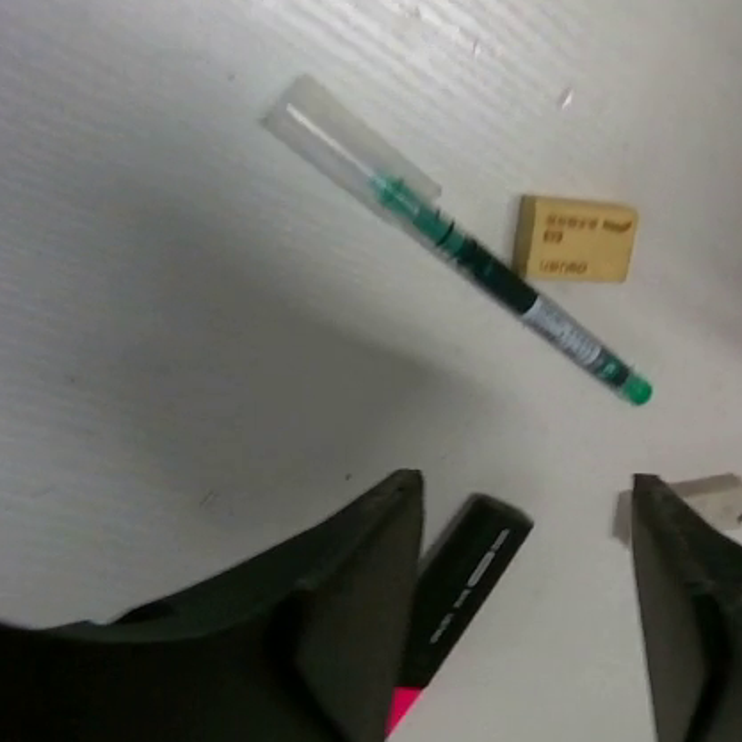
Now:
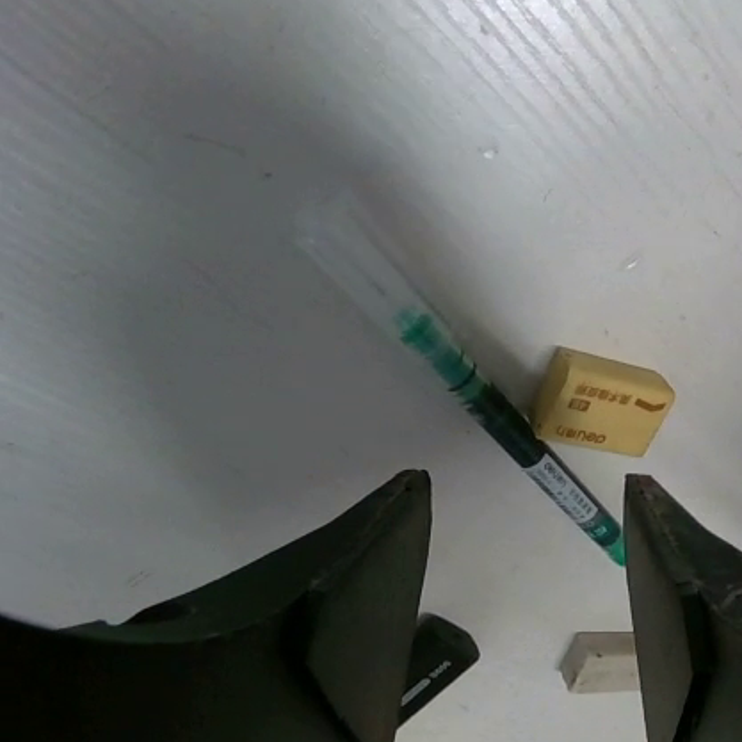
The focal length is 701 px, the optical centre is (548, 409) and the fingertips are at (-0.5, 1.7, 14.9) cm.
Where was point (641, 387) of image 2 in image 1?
[604, 210]
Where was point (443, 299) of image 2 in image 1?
[411, 161]
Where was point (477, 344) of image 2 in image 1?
[450, 200]
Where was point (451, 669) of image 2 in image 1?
[511, 538]
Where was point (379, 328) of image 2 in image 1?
[357, 197]
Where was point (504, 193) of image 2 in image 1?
[436, 52]
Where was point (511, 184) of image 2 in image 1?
[440, 43]
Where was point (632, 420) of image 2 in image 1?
[605, 244]
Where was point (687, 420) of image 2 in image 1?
[659, 243]
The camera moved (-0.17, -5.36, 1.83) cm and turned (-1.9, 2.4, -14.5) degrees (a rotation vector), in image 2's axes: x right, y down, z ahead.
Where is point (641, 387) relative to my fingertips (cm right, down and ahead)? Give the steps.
In image 1: (604, 210)
Lens distortion: small
Without the rotation = (604, 210) rotated by (1.9, -2.4, 14.5) degrees = (626, 203)
Shift in y = 203 - 387 = -184 px
Pixels from centre = 203 - 409 = -206 px
Depth = (focal length · move down - pixels from centre · move ahead) / shift = (701 · (-5.36) - (-206) · 1.83) / (-184) = (-3757.36 - (-376.98)) / (-184) = -3380.38 / (-184) = 18.4 cm
Right of the camera = (x - centre x) · depth / focal length = (641 - 548) · 18.4 / 701 = 2.4 cm
Down from the camera = (y - centre y) · depth / focal length = (387 - 409) · 18.4 / 701 = -0.6 cm
From the fingertips = (right, down, depth) - fingertips = (2.4, -0.6, 18.4) - (-0.5, 1.7, 14.9) = (2.9, -2.3, 3.5) cm
Between the fingers? no
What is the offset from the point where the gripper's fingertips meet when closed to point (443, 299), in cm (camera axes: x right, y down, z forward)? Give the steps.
In image 1: (411, 161)
Lens distortion: small
Without the rotation = (411, 161) rotated by (1.9, -2.4, 14.5) degrees = (450, 102)
Shift in y = 102 - 299 = -197 px
Pixels from centre = 102 - 409 = -307 px
Depth = (focal length · move down - pixels from centre · move ahead) / shift = (701 · (-5.36) - (-307) · 1.83) / (-197) = (-3757.36 - (-561.81)) / (-197) = -3195.55 / (-197) = 16.2 cm
Right of the camera = (x - centre x) · depth / focal length = (443 - 548) · 16.2 / 701 = -2.4 cm
Down from the camera = (y - centre y) · depth / focal length = (299 - 409) · 16.2 / 701 = -2.5 cm
From the fingertips = (right, down, depth) - fingertips = (-2.4, -2.5, 16.2) - (-0.5, 1.7, 14.9) = (-1.9, -4.2, 1.3) cm
Between the fingers? no
